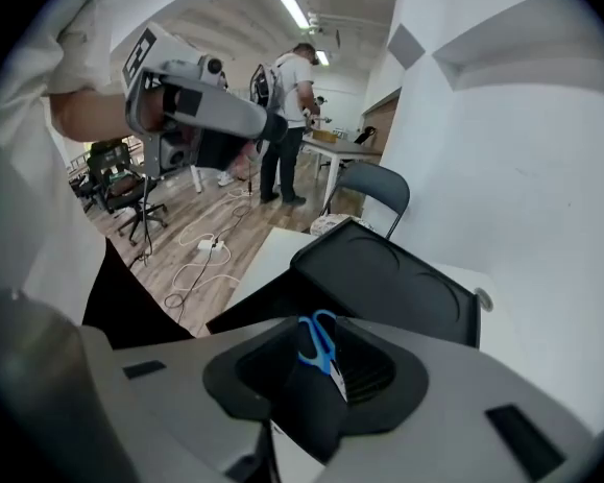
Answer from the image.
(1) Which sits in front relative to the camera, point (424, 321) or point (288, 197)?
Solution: Point (424, 321).
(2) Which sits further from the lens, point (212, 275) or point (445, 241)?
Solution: Point (212, 275).
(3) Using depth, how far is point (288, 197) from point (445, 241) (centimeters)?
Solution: Approx. 163 cm.
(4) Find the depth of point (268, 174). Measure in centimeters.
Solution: Approx. 170 cm.
